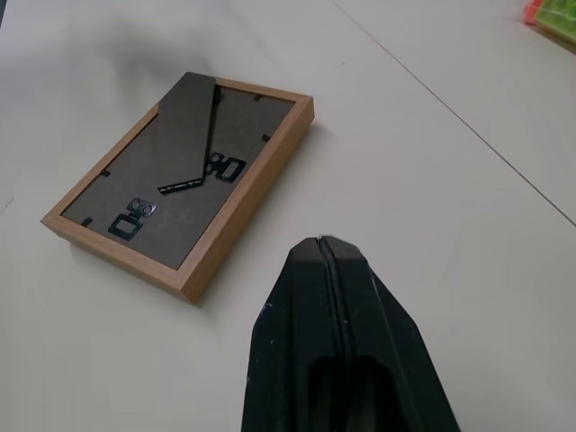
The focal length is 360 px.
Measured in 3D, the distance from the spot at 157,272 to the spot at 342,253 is 13 cm.
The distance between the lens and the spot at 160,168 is 22 cm.
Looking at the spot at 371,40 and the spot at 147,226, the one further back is the spot at 371,40.
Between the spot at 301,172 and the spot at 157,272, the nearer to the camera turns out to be the spot at 157,272.
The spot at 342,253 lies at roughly 8 cm from the camera.
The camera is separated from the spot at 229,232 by 20 cm.
